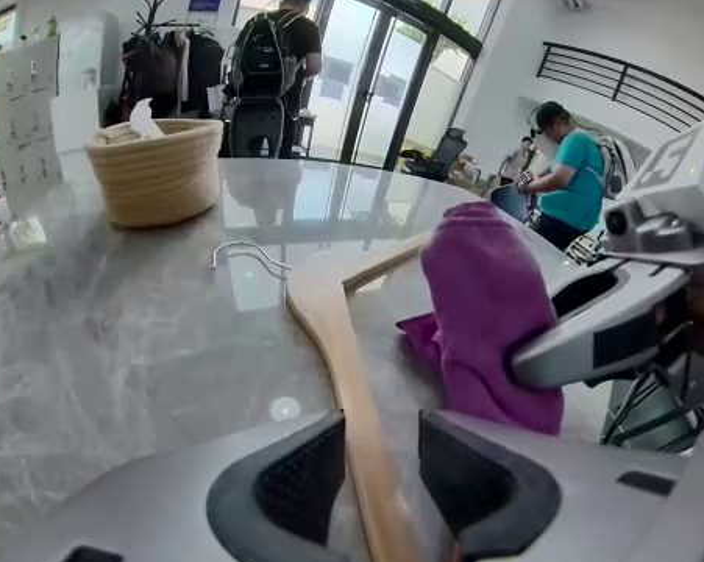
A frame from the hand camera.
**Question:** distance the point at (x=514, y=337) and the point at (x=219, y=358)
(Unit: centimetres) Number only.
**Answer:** 17.1

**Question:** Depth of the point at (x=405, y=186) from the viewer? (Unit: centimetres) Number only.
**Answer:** 59.0

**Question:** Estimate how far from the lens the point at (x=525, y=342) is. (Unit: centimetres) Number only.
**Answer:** 10.3

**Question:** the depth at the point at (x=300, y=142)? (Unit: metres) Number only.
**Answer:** 3.040

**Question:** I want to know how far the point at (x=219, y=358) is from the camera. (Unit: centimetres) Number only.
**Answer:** 13.3

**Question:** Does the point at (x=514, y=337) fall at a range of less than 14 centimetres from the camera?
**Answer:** yes

